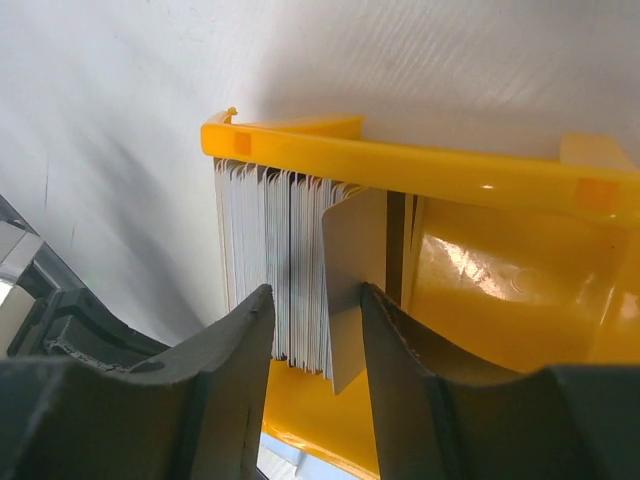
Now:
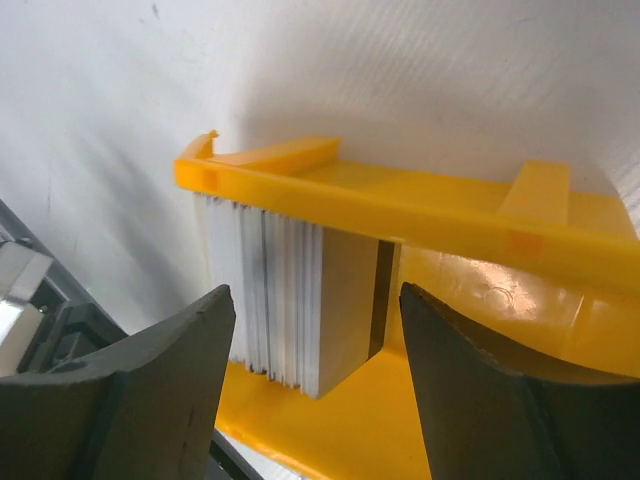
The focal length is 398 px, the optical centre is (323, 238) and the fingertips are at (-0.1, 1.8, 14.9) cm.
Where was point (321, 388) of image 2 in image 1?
[337, 377]
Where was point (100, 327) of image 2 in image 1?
[93, 311]
